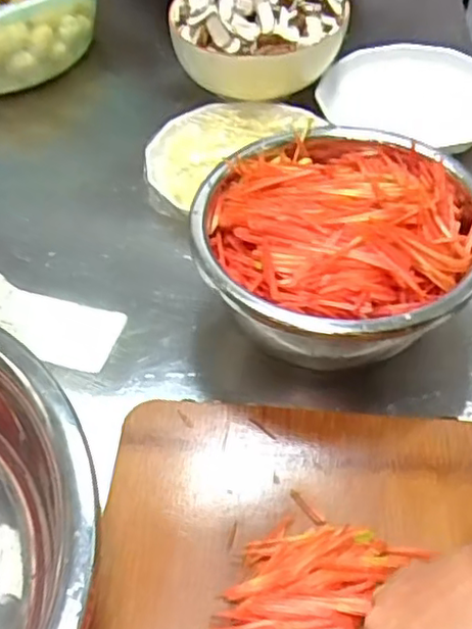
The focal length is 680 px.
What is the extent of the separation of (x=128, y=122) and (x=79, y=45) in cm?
11.4

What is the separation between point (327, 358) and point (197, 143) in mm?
303

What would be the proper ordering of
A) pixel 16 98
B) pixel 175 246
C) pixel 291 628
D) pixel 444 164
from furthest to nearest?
pixel 16 98 → pixel 175 246 → pixel 444 164 → pixel 291 628

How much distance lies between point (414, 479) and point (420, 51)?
1.737 ft

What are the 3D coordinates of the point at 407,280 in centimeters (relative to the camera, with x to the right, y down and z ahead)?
(12.4, -2.3, 51.7)

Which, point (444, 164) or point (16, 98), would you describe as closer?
point (444, 164)

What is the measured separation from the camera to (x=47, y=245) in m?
0.67

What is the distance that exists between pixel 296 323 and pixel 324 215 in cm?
9.4

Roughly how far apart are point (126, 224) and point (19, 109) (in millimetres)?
272

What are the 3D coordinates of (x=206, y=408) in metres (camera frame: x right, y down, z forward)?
(-0.022, 0.072, 0.515)

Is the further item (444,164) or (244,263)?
(444,164)

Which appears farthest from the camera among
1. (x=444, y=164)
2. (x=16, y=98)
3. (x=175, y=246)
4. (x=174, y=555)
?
(x=16, y=98)

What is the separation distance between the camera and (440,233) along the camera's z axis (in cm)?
53.2

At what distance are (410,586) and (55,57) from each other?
736 mm

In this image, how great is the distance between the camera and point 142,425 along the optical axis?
512 mm

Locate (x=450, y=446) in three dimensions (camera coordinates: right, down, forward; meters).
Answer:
(0.152, 0.095, 0.493)

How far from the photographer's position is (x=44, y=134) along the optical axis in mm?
863

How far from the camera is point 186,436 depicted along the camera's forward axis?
0.50 metres

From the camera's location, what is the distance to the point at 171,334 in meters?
0.60

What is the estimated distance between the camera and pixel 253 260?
521mm

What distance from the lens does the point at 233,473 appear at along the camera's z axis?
0.47 meters

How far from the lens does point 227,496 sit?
0.46 metres

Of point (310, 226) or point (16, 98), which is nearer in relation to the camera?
point (310, 226)
